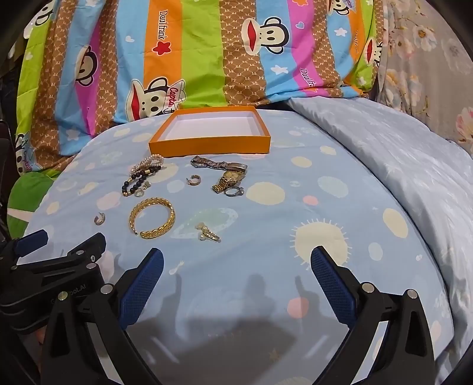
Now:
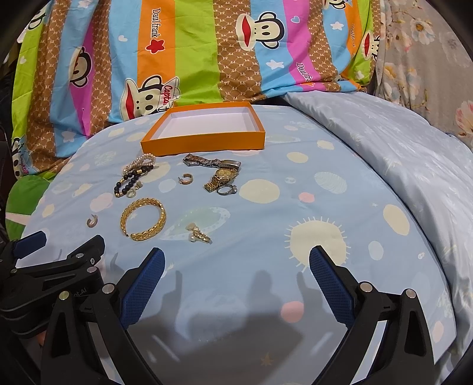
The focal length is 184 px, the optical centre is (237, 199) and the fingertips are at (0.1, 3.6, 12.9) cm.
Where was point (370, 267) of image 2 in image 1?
[370, 268]
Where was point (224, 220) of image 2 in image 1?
[232, 220]
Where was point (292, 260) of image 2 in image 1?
[297, 259]
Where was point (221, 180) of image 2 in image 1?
[228, 182]
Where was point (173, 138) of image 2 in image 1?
[180, 140]
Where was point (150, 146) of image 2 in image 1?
[158, 147]
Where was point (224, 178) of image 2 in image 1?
[231, 180]
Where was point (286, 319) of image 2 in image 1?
[291, 315]
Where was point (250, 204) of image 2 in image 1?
[257, 205]
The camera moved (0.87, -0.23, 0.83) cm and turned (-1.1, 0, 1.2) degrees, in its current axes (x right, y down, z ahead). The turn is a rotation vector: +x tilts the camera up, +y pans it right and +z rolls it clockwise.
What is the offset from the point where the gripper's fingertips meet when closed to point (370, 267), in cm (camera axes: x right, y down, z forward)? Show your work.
Same point in image 1: (370, 268)
Lens distortion: too large to triangulate
Depth ≈ 13.9 cm
Right of the camera ≈ 13.3 cm
Down from the camera ≈ 6.9 cm
Offset = (right, down, depth) - fingertips = (13.3, 6.9, 13.9) - (0.1, 3.6, 12.9) = (13.2, 3.3, 1.0) cm
If I closed now, would that point be between the fingertips? no
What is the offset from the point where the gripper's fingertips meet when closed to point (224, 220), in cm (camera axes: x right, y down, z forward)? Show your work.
Same point in image 1: (232, 220)
Lens distortion: small
With the camera's turn undone = (232, 220) rotated by (1.1, 0, -1.2) degrees = (232, 217)
Parallax in x = 232 - 224 = 8 px, too small to triangulate
Depth ≈ 18.8 cm
Right of the camera = (x - centre x) · depth / focal length = (224 - 237) · 18.8 / 184 = -1.3 cm
Down from the camera = (y - centre y) · depth / focal length = (220 - 199) · 18.8 / 184 = 2.1 cm
Offset = (right, down, depth) - fingertips = (-1.3, 2.1, 18.8) - (0.1, 3.6, 12.9) = (-1.4, -1.5, 5.9) cm
If I closed now, would that point be between the fingertips? no
